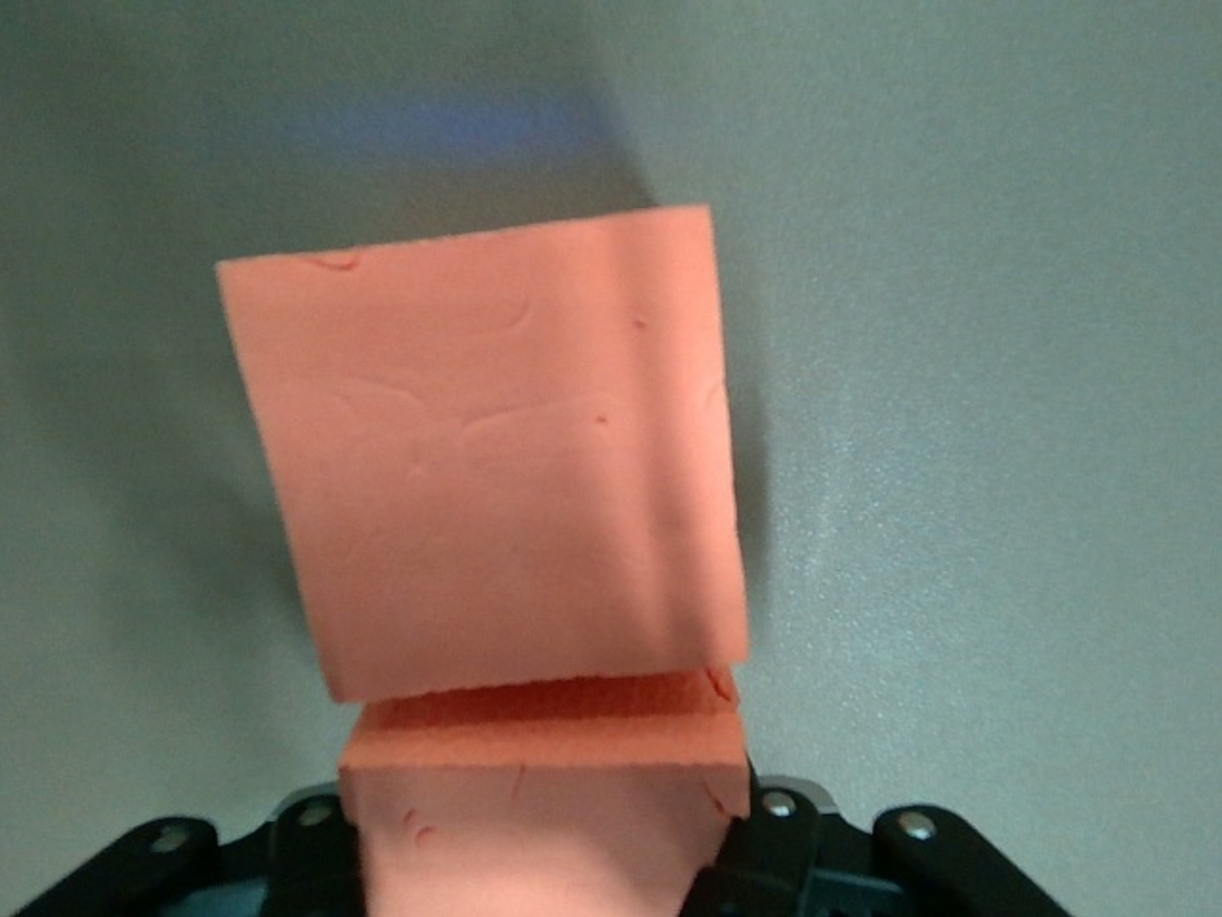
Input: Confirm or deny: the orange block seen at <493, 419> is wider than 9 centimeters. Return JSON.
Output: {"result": false}
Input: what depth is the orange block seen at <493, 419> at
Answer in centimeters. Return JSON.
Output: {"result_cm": 9.4}
